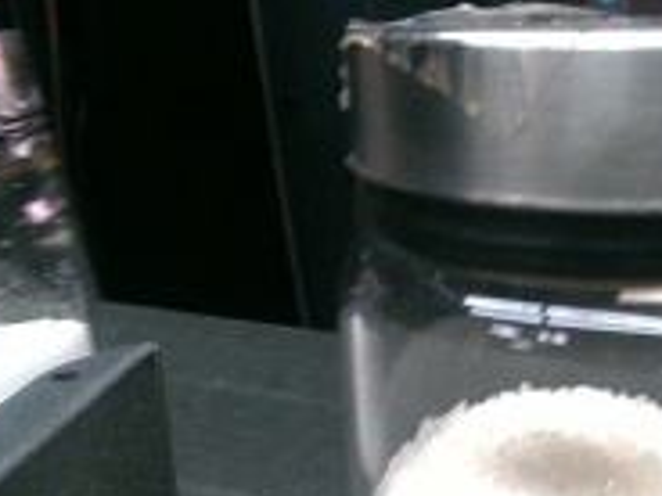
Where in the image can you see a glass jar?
[606,422]

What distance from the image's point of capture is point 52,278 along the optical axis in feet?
0.590

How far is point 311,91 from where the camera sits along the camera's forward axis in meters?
1.577

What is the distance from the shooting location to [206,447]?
0.269 m

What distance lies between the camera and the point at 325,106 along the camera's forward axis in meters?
1.582

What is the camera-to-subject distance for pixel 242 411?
291mm

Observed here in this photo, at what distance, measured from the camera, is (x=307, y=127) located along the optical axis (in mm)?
1591

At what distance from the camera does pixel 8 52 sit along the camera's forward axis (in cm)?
17.2

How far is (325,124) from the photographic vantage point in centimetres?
159.0

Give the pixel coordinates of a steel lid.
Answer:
(606, 106)
